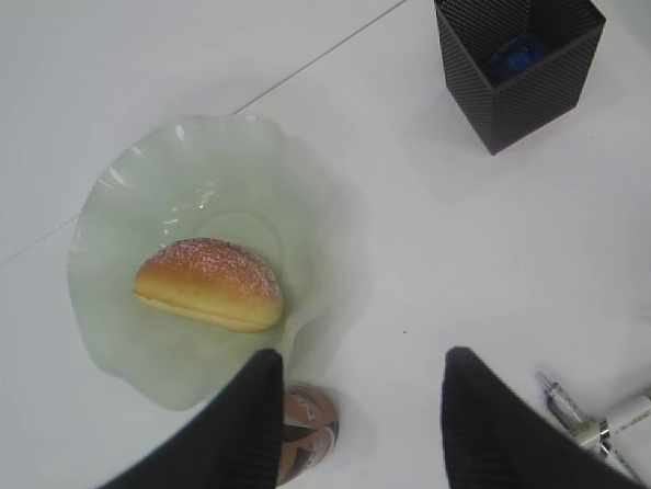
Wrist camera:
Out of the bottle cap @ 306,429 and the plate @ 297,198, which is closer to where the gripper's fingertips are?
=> The bottle cap
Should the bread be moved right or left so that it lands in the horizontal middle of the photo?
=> Right
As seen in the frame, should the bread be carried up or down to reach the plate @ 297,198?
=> Up
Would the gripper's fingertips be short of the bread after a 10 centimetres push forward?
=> Yes
